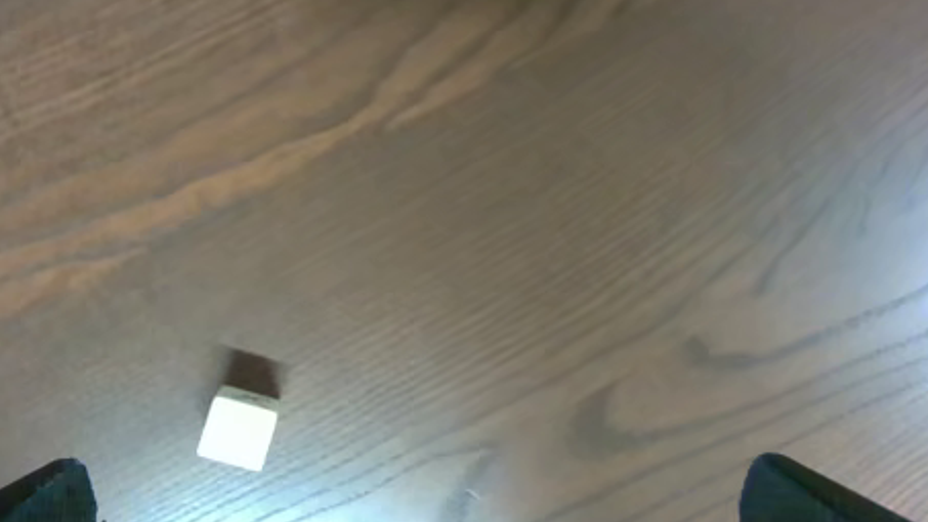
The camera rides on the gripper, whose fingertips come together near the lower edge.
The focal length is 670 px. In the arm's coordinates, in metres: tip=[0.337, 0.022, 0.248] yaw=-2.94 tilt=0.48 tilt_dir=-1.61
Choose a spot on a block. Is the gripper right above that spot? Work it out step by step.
Block: at (238, 422)
Where the gripper would land: (348, 350)
Offset right in the picture: about -0.052 m
Offset up in the picture: about -0.031 m
Picture right, in the arm's axes = (cos(yaw), sin(yaw)) = (cos(-2.94), sin(-2.94)) = (-0.980, -0.200)
Picture up, in the arm's axes = (-sin(yaw), cos(yaw)) = (0.200, -0.980)
Move = offset right * picture right + offset up * picture up = -0.052 * (-0.980, -0.200) + (-0.031) * (0.200, -0.980) = (0.045, 0.041) m
Goal = tip + move = (0.337, 0.022) + (0.045, 0.041) = (0.382, 0.063) m
Length of the move = sqrt(0.045^2 + 0.041^2) = 0.061 m
Lined up (within 0.02 m)? 0.061 >= 0.02, so no
